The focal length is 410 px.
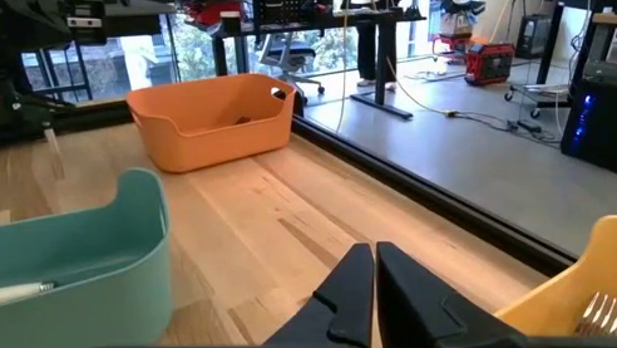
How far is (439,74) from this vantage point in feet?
14.400

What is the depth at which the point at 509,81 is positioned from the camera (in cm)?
421.0

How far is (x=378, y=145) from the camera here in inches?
113.53

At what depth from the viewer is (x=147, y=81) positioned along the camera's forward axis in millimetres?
3393

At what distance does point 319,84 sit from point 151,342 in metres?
3.636

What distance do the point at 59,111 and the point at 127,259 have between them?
0.447m

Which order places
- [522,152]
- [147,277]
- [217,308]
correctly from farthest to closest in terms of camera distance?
1. [522,152]
2. [217,308]
3. [147,277]

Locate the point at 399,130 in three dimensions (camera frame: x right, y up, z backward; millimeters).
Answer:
(710, 339, -3126)

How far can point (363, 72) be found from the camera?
3.754 meters

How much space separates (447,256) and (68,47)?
0.480 meters

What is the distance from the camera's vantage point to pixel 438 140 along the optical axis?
9.601 feet

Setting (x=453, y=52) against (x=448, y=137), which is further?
(x=453, y=52)

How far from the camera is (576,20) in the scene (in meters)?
3.521

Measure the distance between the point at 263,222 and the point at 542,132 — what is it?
3.142 metres

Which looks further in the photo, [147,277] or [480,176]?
[480,176]

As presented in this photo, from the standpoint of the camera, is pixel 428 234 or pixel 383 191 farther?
pixel 383 191

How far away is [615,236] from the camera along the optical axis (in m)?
0.249

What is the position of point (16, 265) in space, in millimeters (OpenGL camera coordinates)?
(-232, -73, -333)

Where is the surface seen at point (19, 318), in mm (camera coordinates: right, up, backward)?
(-144, -72, -208)

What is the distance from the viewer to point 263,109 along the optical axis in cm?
65.2

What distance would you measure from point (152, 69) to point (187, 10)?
0.944m

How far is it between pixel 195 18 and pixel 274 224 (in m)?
2.484

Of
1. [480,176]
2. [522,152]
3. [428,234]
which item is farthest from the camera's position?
[522,152]
